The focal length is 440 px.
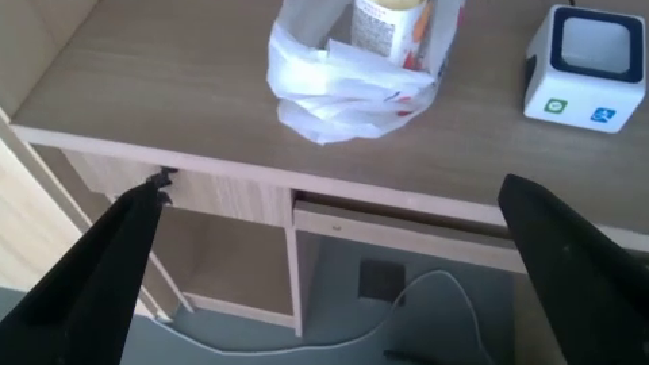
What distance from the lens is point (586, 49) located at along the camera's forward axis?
0.49 m

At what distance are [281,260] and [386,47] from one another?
703 millimetres

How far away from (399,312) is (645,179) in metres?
0.72

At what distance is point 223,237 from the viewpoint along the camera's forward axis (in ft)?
3.51

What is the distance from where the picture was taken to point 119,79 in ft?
1.73

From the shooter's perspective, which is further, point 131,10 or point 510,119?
point 131,10

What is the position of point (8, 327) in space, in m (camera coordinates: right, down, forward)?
(-0.058, 0.027, 0.075)

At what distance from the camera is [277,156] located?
1.532 ft

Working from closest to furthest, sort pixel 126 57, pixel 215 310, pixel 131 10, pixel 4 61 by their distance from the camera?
1. pixel 4 61
2. pixel 126 57
3. pixel 131 10
4. pixel 215 310

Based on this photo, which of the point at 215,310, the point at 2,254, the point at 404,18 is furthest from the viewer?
the point at 215,310

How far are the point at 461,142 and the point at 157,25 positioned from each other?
416mm

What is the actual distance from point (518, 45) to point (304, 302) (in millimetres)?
660

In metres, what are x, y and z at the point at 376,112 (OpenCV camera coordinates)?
(0.051, -0.067, 0.449)

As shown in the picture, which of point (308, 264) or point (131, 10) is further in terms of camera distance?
point (308, 264)

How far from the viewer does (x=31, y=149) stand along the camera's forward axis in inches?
20.44

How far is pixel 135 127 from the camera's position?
0.48 m

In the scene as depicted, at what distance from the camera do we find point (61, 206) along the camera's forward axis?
603 millimetres

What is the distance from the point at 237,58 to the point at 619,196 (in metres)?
0.44

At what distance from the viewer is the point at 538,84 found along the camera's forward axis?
0.48m

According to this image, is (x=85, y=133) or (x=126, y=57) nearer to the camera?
(x=85, y=133)

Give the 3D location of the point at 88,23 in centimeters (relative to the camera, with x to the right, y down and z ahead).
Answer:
(-31.6, -21.3, 58.4)

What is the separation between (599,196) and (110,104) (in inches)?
20.80

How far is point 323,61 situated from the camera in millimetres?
414
